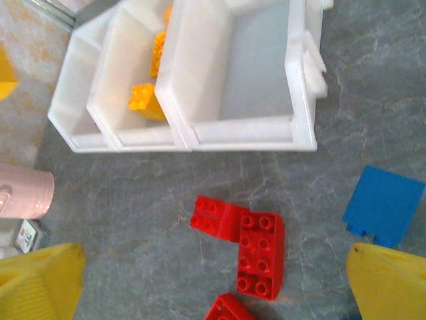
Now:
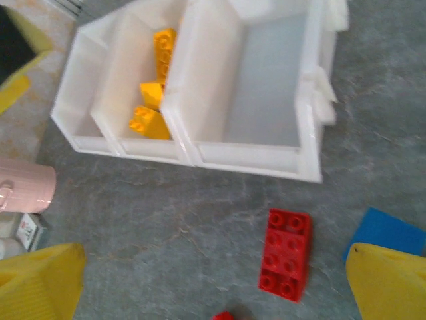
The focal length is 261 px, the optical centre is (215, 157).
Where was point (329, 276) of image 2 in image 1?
[331, 245]
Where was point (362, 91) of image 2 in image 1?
[351, 62]
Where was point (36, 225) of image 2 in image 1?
[35, 231]
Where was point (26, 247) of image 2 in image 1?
[25, 253]
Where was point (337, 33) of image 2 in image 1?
[323, 11]
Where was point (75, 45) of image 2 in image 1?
[70, 47]
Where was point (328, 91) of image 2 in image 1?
[317, 59]
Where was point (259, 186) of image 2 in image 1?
[257, 165]
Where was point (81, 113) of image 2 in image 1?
[78, 112]
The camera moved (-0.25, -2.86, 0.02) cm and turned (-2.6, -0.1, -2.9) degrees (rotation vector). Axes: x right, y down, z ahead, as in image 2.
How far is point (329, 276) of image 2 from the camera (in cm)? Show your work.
In image 1: (331, 245)
Lens distortion: small
With the camera's turn undone = (331, 245) rotated by (2.6, 0.1, 2.9) degrees = (326, 238)
Parallax in y = 238 - 276 = -38 px
Pixels from centre = 238 - 157 = 81 px
Depth = (focal length · move down - pixels from centre · move ahead) / parallax = (261 · (-2.86) - 81 · 0.02) / (-38) = (-746.46 - 1.62) / (-38) = -748.08 / (-38) = 19.7 cm
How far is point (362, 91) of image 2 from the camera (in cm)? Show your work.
In image 1: (351, 62)
Lens distortion: small
With the camera's turn undone = (351, 62) rotated by (2.6, 0.1, 2.9) degrees = (359, 55)
Parallax in y = 55 - 91 = -36 px
Pixels from centre = 55 - 157 = -102 px
Depth = (focal length · move down - pixels from centre · move ahead) / parallax = (261 · (-2.86) - (-102) · 0.02) / (-36) = (-746.46 - (-2.04)) / (-36) = -744.42 / (-36) = 20.7 cm
